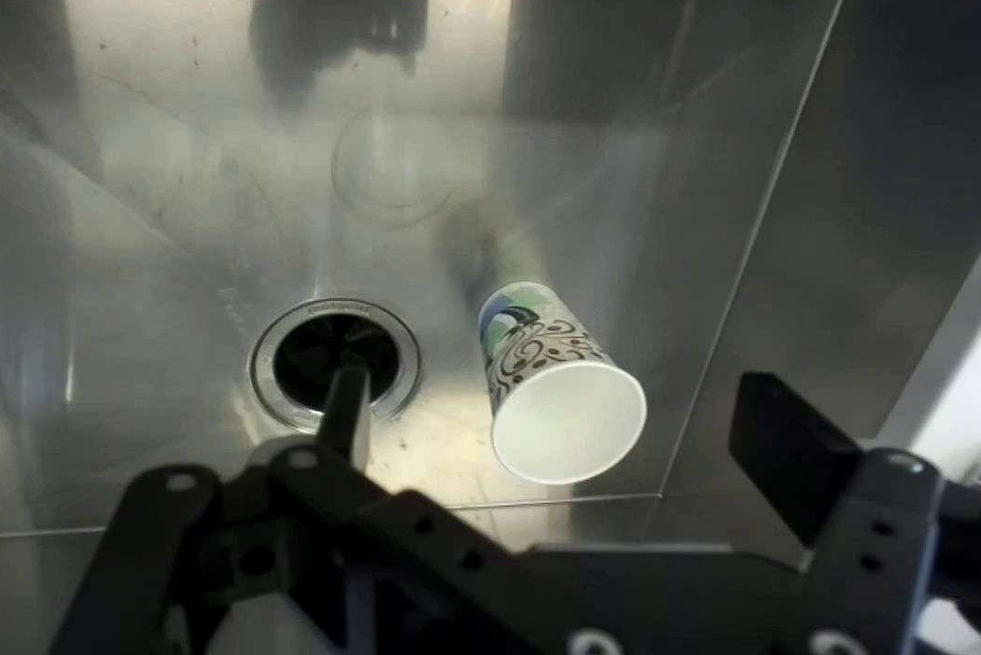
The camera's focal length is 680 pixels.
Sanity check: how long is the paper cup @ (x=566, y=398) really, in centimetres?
12.1 cm
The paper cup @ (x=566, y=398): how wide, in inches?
3.2 in
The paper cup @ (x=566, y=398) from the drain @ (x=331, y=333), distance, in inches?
7.7 in
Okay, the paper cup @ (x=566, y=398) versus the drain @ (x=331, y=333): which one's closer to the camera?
The paper cup
